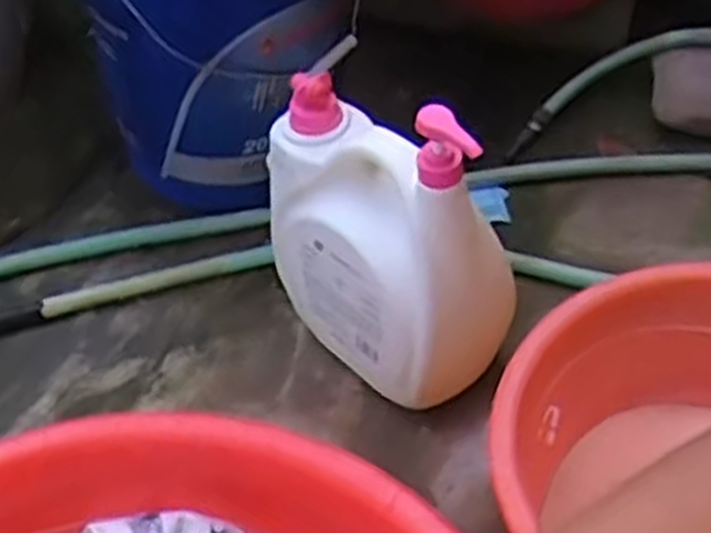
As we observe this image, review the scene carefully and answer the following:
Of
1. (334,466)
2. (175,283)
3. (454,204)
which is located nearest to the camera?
(334,466)

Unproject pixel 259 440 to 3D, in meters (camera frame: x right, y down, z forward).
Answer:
(-0.068, 0.123, 0.678)

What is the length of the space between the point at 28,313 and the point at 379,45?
0.612 metres

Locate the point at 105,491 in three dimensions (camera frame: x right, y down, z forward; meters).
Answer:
(-0.183, 0.165, 0.706)

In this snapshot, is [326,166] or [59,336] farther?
[59,336]

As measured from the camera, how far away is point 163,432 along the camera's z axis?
69.0 centimetres

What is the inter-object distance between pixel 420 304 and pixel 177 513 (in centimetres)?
25.0

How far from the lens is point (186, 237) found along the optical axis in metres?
1.071

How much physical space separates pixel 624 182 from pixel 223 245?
456mm

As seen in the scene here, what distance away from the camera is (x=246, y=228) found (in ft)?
3.506

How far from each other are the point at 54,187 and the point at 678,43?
76.2 cm

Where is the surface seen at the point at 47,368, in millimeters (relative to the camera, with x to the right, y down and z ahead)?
(-317, 105, 994)

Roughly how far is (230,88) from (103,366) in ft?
1.020

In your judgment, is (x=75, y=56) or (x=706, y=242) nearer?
(x=706, y=242)

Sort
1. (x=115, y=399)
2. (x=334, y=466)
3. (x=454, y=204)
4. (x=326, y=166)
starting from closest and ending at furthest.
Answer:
1. (x=334, y=466)
2. (x=454, y=204)
3. (x=326, y=166)
4. (x=115, y=399)

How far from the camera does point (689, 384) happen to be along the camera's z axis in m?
0.864

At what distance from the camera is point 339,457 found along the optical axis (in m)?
0.662

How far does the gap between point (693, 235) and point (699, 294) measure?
0.699ft

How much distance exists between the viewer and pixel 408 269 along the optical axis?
0.778 m

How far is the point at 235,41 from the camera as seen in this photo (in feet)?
3.049

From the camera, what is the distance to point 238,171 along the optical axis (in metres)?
1.071

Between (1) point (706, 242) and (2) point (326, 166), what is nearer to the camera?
(2) point (326, 166)

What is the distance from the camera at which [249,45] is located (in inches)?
36.64
